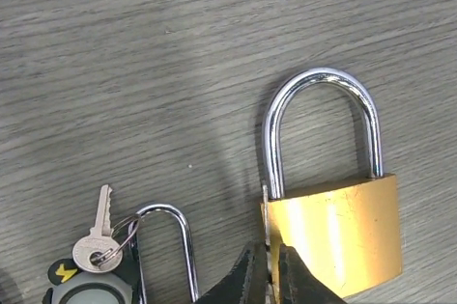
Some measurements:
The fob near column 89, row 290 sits seven centimetres from the gripper's fingertips.
